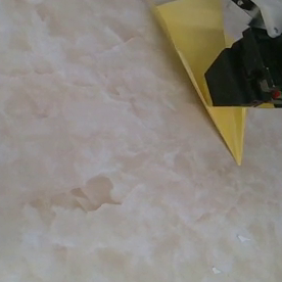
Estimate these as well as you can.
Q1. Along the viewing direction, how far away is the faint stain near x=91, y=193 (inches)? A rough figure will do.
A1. I'd estimate 13 inches.

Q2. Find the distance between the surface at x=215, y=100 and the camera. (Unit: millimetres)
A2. About 419 millimetres from the camera.

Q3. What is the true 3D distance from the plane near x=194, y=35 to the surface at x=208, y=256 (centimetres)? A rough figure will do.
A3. Best guess: 24 centimetres.

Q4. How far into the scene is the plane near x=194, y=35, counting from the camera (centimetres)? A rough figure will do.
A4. About 46 centimetres.

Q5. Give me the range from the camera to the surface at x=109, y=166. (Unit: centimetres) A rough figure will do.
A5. I'd say 34 centimetres.

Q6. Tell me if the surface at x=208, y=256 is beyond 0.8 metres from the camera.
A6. No

